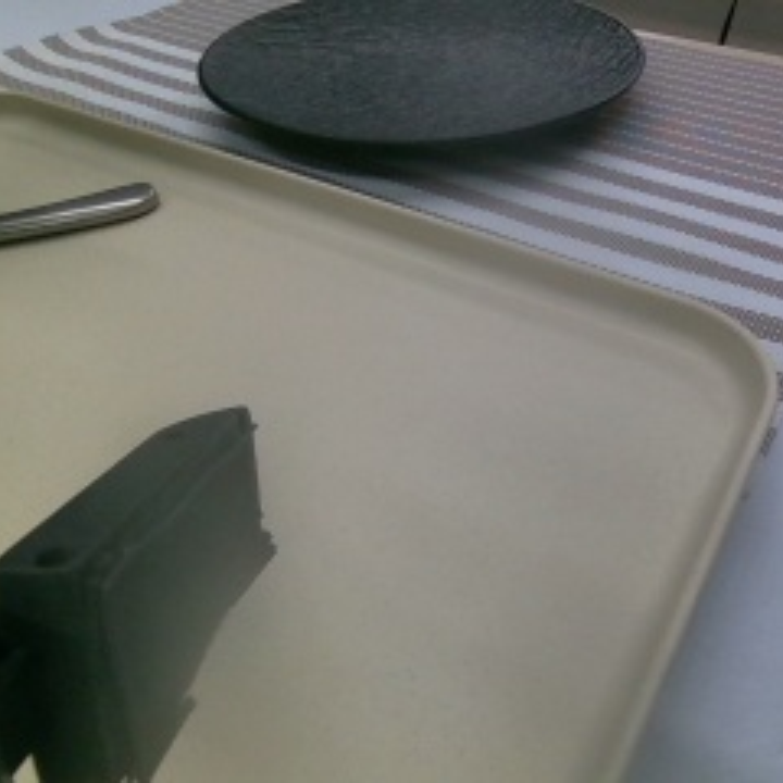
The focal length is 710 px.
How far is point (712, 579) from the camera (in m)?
0.16
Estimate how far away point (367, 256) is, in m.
0.24
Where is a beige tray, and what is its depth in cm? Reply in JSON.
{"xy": [510, 406], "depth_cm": 19.0}
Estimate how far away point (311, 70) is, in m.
0.35
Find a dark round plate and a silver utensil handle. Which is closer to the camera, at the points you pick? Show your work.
Dark round plate: at (367, 73), depth ≈ 35.0 cm
Silver utensil handle: at (115, 203), depth ≈ 25.5 cm
Comparison: 25.5 < 35.0
Closer to the camera: silver utensil handle
